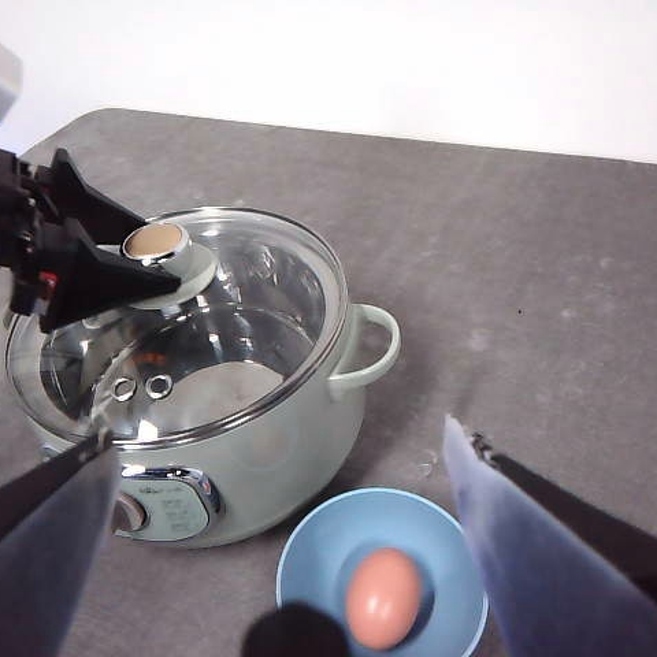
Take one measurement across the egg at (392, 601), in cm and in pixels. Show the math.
Real size ~ 4.3 cm
Edge pixels: (348, 587), (418, 610)
Size in pixels = sqrt((418 - 348)**2 + (610 - 587)**2) = 74 px
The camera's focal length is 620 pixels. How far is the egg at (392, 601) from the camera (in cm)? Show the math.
Distance = focal length * real size / size in pixels = 620 * 4.3 / 74 = 36.0 cm
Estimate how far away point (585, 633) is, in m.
0.09
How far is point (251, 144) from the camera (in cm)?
88.0
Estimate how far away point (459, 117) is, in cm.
77.2
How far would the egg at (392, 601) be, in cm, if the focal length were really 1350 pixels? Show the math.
Distance = focal length * real size / size in pixels = 1350 * 4.3 / 74 = 78.4 cm
